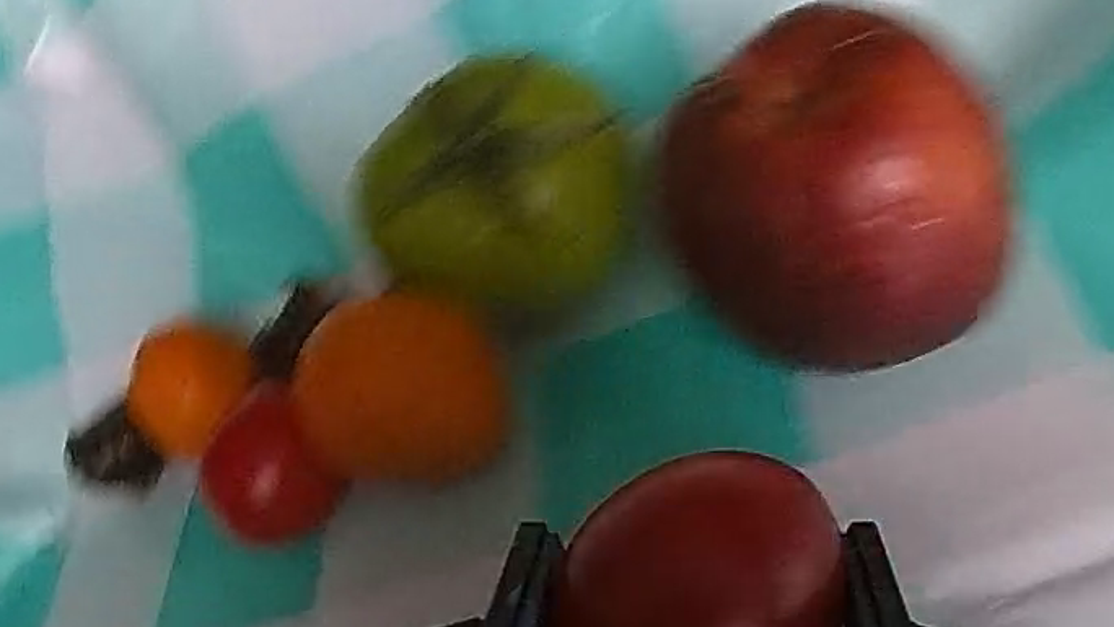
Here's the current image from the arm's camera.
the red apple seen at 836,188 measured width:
6.3 centimetres
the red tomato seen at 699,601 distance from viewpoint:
10.4 centimetres
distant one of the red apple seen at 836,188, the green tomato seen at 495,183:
The green tomato
